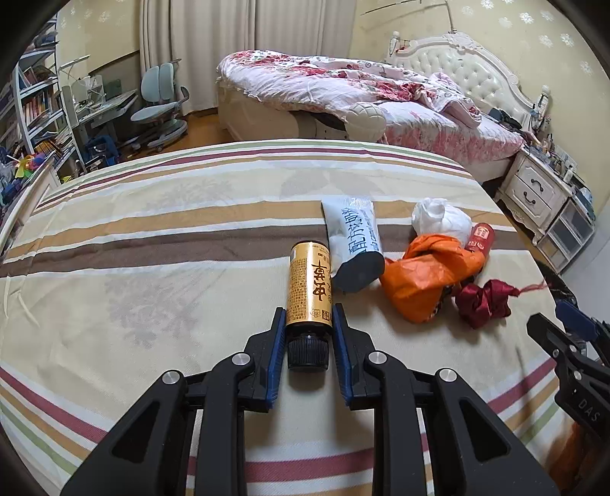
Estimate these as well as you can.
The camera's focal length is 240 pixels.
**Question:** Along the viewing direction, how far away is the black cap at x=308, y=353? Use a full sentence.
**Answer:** The depth at the black cap at x=308, y=353 is 0.100 m.

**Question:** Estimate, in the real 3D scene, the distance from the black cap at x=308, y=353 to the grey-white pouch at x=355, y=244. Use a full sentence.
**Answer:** The straight-line distance between the black cap at x=308, y=353 and the grey-white pouch at x=355, y=244 is 0.065 m.

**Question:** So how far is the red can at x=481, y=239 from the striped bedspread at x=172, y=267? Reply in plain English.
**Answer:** Straight-line distance, the red can at x=481, y=239 to the striped bedspread at x=172, y=267: 0.236 m.

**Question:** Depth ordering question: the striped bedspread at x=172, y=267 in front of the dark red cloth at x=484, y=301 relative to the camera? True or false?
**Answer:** false

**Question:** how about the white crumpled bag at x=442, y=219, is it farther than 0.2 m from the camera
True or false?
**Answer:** false

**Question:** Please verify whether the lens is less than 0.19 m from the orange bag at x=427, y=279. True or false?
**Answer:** true

